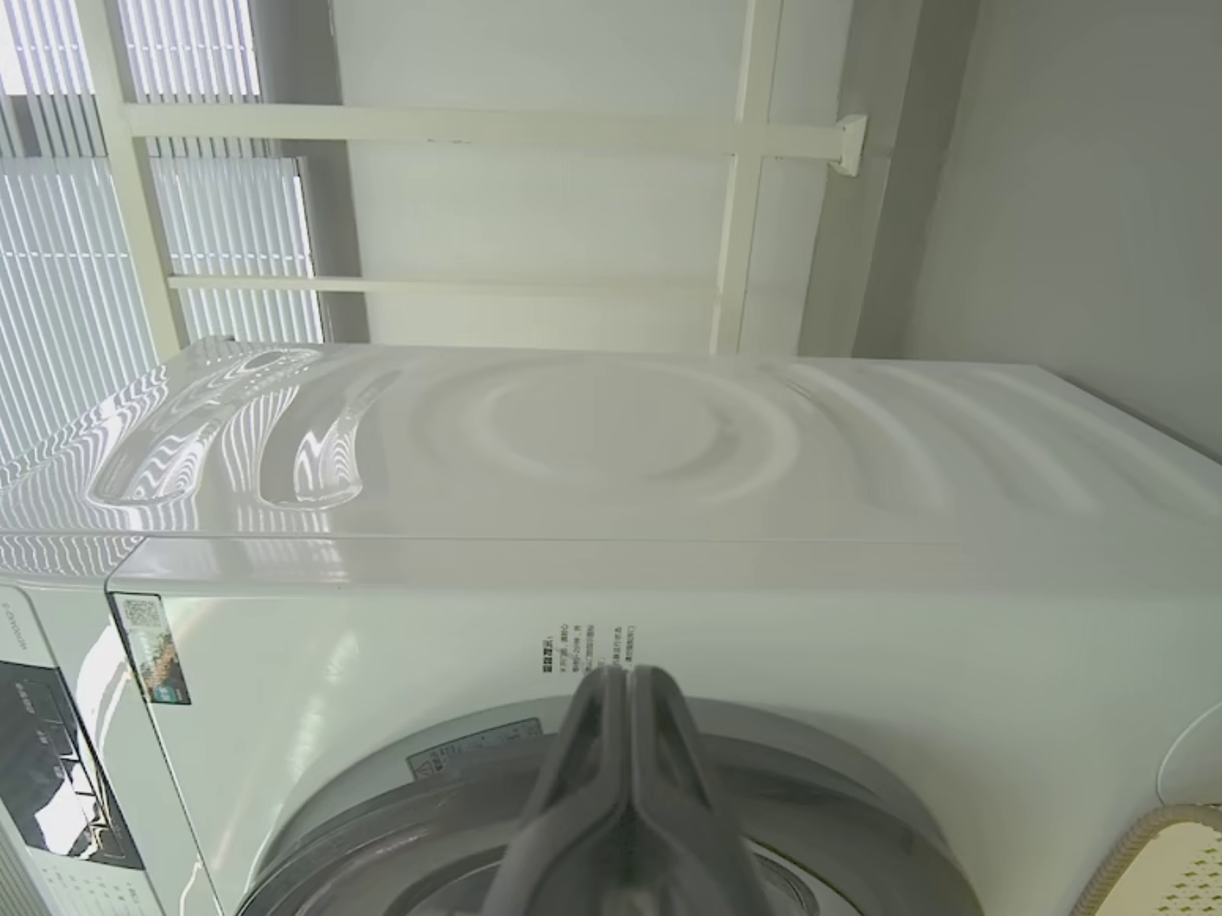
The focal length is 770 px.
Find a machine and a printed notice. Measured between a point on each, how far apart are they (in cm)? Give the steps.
Machine: at (262, 614), depth ≈ 35.1 cm
Printed notice: at (584, 645), depth ≈ 36.7 cm
Difference in the image plane ≈ 14.7 cm
Depth difference = 36.7 - 35.1 = 1.6 cm
Distance = √(difference in the image plane² + depth difference²) = √(14.7² + 1.6²) = 14.8 cm
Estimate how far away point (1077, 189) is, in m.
0.693
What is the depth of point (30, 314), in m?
1.107
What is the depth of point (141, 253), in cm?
99.8
